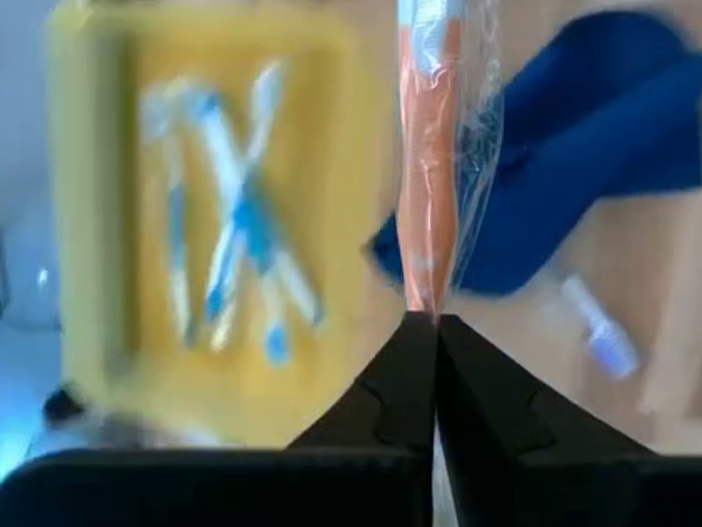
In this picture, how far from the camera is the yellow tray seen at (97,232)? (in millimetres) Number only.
381
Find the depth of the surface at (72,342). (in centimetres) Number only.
38.8
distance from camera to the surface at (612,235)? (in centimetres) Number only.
29.8
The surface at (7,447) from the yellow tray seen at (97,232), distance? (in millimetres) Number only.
1894
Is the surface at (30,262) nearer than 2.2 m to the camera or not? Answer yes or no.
Yes.
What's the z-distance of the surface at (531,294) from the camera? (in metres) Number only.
0.320
